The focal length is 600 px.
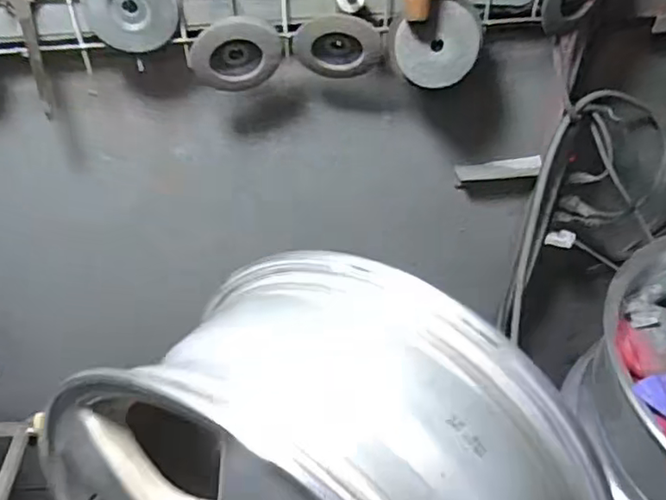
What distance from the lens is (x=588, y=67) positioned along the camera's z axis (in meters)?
0.743

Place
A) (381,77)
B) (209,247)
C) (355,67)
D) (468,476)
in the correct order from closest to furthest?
1. (468,476)
2. (355,67)
3. (381,77)
4. (209,247)

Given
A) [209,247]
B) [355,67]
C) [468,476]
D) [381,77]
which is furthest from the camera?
[209,247]

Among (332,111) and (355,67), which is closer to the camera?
(355,67)

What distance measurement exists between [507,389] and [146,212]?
0.582 meters

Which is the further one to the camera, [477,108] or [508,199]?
[508,199]

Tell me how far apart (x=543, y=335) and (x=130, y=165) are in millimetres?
844

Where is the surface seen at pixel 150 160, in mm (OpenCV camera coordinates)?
(-240, -118, 789)

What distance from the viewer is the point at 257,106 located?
0.747 meters

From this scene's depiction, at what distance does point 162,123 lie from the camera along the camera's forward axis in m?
0.759

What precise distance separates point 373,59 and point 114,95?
0.320 m

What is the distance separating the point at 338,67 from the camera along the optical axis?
679 mm

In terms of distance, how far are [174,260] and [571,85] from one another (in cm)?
56.9

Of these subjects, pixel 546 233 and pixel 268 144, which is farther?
pixel 546 233

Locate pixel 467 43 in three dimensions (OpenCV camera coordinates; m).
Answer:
(0.142, -0.218, 0.646)

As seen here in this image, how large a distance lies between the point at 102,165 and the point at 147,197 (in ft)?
0.230

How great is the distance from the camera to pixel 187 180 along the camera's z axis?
0.811 meters

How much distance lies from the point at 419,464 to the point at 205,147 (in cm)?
54.8

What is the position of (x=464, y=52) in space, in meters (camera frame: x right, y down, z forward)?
(0.140, -0.210, 0.650)

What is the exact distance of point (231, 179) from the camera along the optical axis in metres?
0.821

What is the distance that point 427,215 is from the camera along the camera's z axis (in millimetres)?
884

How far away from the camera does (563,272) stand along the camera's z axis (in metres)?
1.164

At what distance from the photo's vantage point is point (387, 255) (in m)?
0.911
